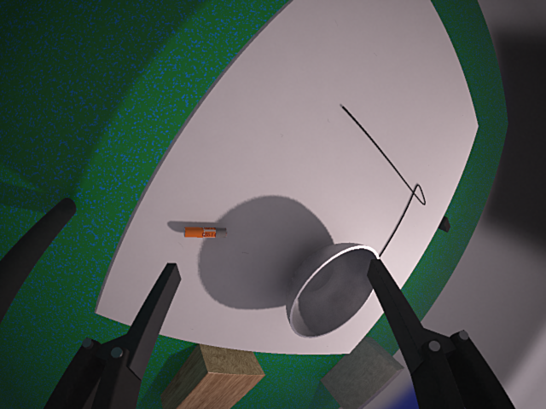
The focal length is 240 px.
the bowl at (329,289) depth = 13.8 inches
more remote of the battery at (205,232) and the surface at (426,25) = The surface at (426,25)
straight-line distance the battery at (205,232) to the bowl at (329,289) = 8.9 inches
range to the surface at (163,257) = 8.9 inches
